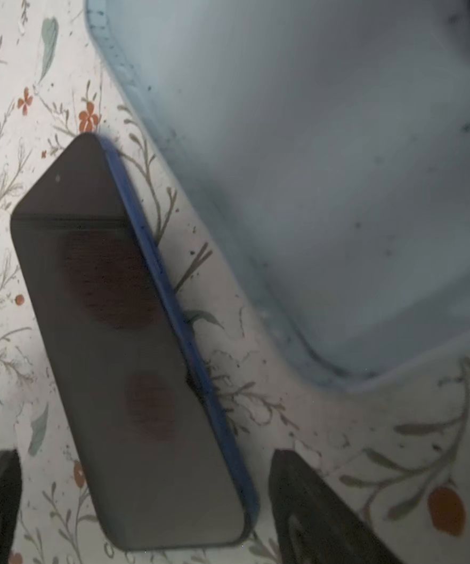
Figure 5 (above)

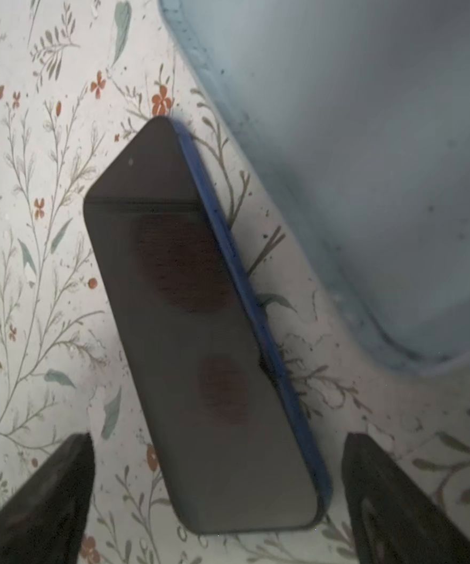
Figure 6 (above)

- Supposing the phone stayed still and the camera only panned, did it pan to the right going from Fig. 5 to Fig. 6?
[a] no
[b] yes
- [a] no
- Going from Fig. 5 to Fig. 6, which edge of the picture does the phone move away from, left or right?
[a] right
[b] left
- [b] left
